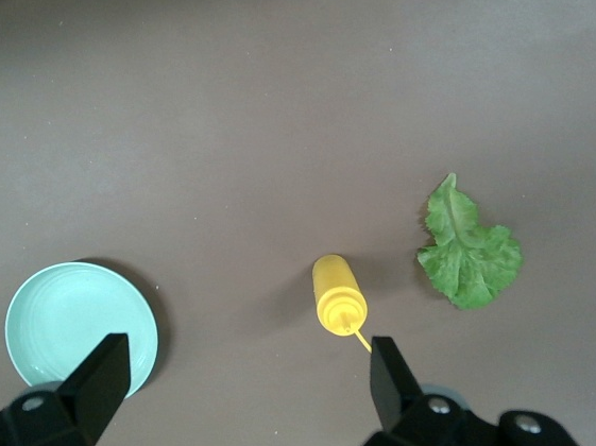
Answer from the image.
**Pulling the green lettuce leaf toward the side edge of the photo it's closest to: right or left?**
right

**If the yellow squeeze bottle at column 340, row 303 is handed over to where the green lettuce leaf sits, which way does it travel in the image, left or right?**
right

